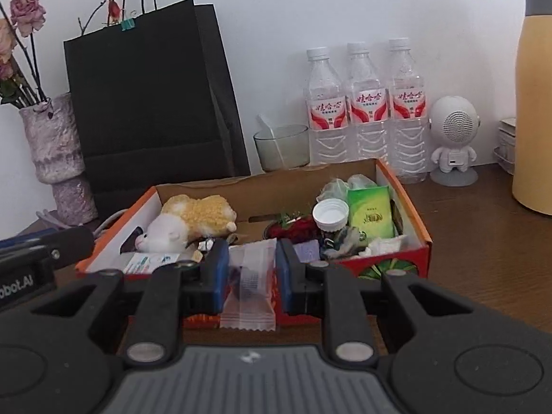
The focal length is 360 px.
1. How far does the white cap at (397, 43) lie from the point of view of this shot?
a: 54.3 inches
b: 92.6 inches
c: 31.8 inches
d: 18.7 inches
d: 18.7 inches
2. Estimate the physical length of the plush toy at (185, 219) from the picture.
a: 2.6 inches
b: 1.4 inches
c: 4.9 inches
c: 4.9 inches
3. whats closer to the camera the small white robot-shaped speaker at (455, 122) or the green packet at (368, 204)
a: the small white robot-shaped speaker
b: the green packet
b: the green packet
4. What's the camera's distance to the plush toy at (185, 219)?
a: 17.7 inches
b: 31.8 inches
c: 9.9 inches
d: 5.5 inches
a: 17.7 inches
